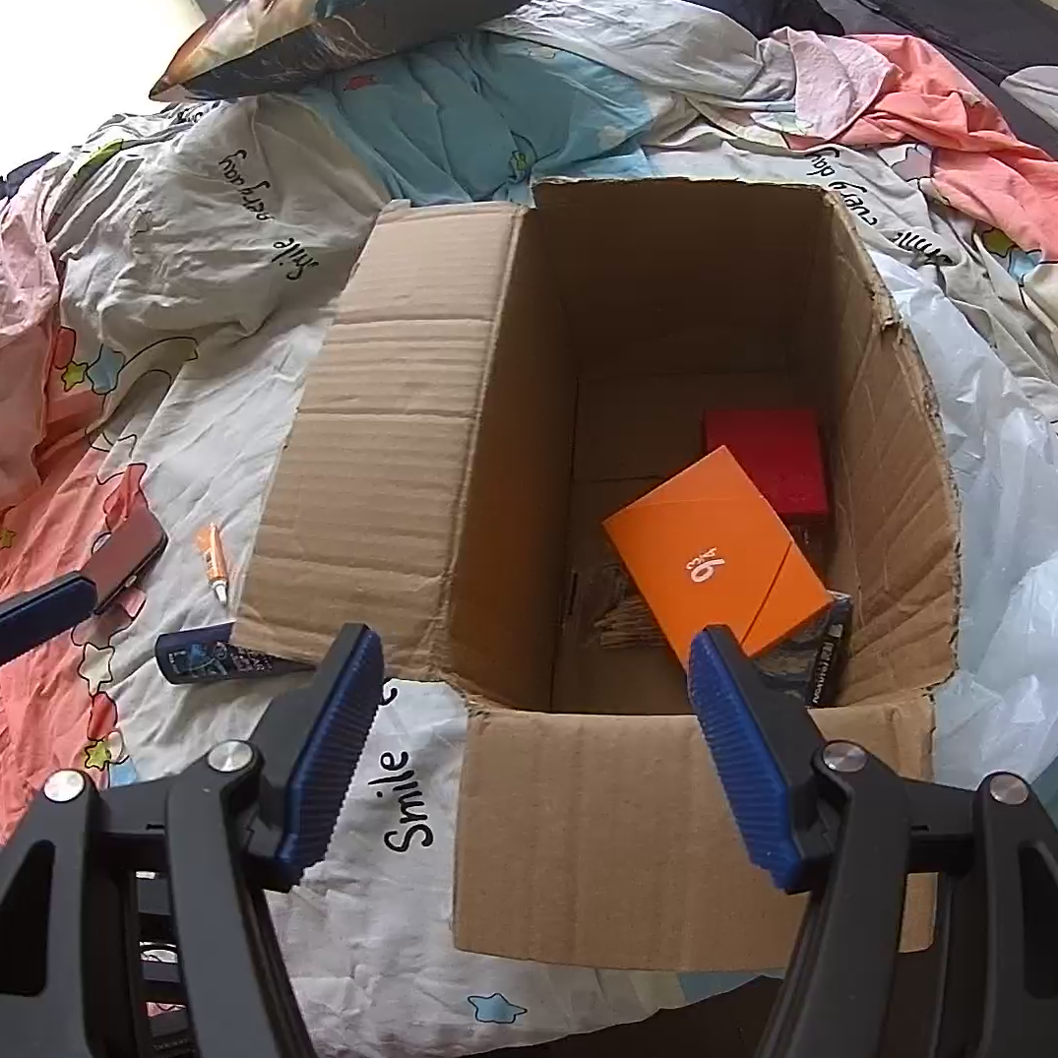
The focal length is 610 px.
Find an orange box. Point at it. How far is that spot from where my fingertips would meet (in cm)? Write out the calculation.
Where the fingertips would meet: at (540, 648), depth ~ 12.9 cm
Orange box: at (711, 556), depth ~ 28.5 cm
Ahead = object depth - fingertip depth = 28.5 - 12.9 = 15.6 cm
Right of the fingertips ~ 8.4 cm
Down from the fingertips ~ 0.0 cm
Distance = sqrt(ahead**2 + right**2 + down**2) = sqrt(15.6**2 + 8.4**2 + 0.0**2) = 17.7 cm
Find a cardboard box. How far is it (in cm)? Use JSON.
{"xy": [514, 370], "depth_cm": 26.3}
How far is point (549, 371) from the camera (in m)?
0.327
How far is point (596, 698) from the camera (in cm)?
32.0
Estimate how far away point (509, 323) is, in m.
0.258
